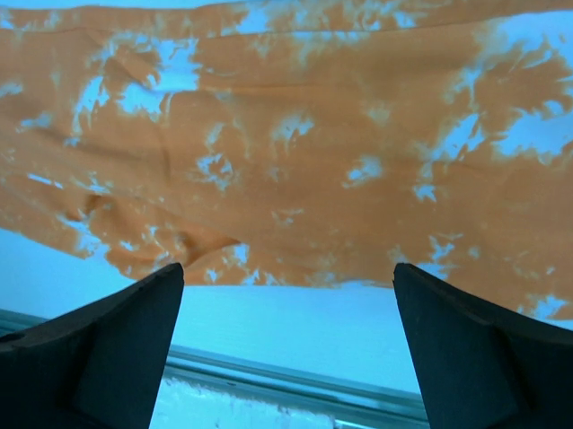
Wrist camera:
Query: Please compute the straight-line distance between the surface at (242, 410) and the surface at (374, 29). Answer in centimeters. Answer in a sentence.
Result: A string stretched from the surface at (242, 410) to the surface at (374, 29) would measure 35.9 centimeters.
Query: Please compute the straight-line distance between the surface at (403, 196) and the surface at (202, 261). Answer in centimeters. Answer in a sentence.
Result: A string stretched from the surface at (403, 196) to the surface at (202, 261) would measure 18.1 centimeters.
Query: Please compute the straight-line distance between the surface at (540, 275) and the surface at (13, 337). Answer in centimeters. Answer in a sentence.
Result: A string stretched from the surface at (540, 275) to the surface at (13, 337) would measure 28.3 centimeters.
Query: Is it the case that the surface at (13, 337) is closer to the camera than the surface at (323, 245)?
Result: yep
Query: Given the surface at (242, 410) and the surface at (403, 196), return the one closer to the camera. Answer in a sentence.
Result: The surface at (242, 410) and the surface at (403, 196) differ in depth, and the closer of them is the surface at (403, 196).
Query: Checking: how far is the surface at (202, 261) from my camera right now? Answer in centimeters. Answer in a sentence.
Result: Seen from the camera, the surface at (202, 261) lies at a depth of 31.8 centimeters.
